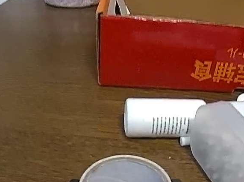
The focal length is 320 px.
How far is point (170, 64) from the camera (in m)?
0.29
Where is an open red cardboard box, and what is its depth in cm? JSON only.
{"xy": [235, 63], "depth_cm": 28.4}
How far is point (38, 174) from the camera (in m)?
0.20
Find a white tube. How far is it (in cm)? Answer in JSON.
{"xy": [158, 117], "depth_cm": 22.3}
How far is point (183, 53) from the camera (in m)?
0.28
